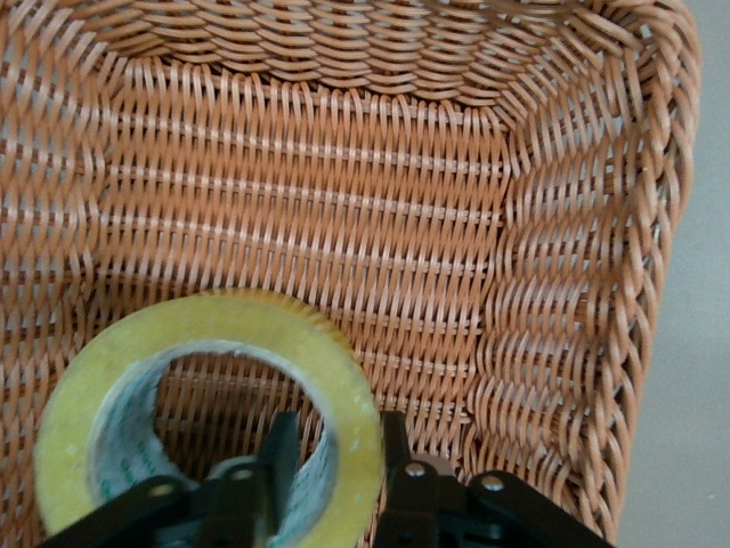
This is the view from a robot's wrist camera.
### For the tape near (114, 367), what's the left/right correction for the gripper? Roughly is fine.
7 cm left.

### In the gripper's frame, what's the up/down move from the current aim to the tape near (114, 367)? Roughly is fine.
3 cm up.

